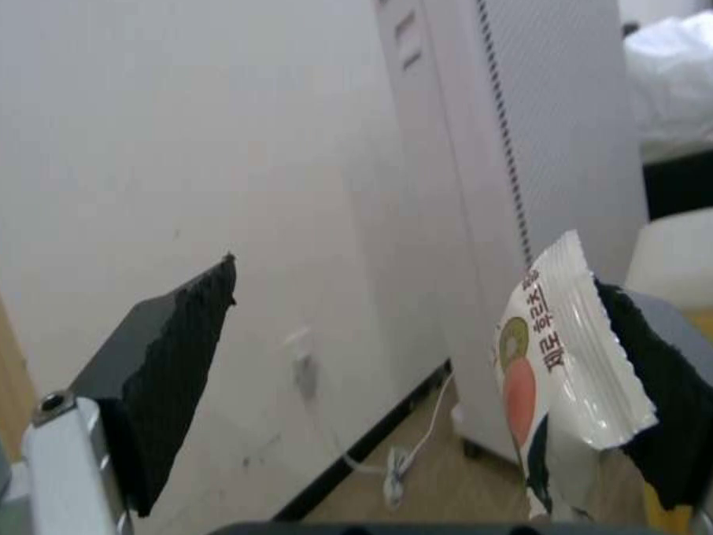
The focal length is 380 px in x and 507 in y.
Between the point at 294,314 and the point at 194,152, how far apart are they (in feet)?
1.388

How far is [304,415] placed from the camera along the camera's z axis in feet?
3.698

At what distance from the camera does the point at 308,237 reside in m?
1.150

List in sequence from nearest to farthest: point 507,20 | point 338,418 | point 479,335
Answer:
point 507,20
point 479,335
point 338,418

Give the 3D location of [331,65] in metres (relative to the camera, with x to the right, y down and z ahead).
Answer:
(-0.077, -0.480, 1.205)

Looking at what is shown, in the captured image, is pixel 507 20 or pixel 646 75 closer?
pixel 507 20

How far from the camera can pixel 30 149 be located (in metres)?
0.801

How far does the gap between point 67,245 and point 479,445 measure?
3.435 ft

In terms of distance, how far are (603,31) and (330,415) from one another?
103.7cm

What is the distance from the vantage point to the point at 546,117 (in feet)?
2.499

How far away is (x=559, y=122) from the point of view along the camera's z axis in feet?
2.570

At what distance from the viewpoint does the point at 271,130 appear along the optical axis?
109.3cm

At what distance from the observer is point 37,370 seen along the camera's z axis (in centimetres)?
80.2

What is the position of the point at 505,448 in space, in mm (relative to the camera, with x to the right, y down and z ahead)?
(362, 329, 908)

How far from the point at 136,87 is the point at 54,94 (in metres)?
0.158

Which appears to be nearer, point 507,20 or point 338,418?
point 507,20

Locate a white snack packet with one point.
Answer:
(562, 367)

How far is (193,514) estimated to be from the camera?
0.964 m
